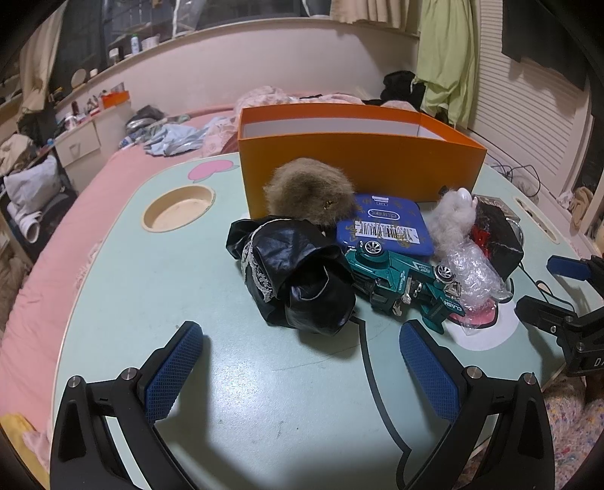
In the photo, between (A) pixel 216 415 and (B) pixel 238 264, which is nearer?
(A) pixel 216 415

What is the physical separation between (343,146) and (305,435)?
0.543 ft

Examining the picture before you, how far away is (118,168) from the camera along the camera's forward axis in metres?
0.74

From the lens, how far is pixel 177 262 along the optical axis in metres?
0.15

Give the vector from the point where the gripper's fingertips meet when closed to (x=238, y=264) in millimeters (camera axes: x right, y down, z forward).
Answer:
(-40, -29, 14)

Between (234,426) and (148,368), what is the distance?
0.04 m

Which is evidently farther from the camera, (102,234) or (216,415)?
(102,234)

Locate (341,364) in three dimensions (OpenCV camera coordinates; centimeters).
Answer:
(1.9, 5.1, 10.0)

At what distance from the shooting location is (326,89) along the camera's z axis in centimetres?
111.9

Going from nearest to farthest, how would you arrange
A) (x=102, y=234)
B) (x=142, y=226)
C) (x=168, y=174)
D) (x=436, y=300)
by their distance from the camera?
(x=436, y=300) < (x=142, y=226) < (x=168, y=174) < (x=102, y=234)

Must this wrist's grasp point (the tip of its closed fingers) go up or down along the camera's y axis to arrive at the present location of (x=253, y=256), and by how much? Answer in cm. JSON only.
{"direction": "up", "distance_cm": 3.4}

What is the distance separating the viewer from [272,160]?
0.469 ft

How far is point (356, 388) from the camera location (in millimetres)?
91

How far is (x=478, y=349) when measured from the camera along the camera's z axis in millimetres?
97

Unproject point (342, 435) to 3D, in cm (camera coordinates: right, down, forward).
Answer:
(1.8, 7.6, 7.6)

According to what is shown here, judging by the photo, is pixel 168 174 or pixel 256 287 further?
pixel 168 174

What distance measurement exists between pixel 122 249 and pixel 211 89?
1.35 metres

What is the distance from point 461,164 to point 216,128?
0.57 meters

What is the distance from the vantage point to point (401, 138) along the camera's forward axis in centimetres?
14.2

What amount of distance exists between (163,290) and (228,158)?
7.92 inches

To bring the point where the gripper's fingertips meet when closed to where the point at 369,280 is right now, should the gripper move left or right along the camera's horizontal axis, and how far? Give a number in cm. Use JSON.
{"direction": "right", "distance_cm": 3.4}

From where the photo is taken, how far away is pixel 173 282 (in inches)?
5.31

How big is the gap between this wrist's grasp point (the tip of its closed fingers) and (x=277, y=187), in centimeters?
7.7

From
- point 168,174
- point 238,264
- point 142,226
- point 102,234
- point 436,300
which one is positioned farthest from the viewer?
point 102,234

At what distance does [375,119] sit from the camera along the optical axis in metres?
0.24

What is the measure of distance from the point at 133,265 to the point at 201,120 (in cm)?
119.8

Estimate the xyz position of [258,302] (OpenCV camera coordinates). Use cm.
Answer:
(-2.0, 2.2, 10.6)
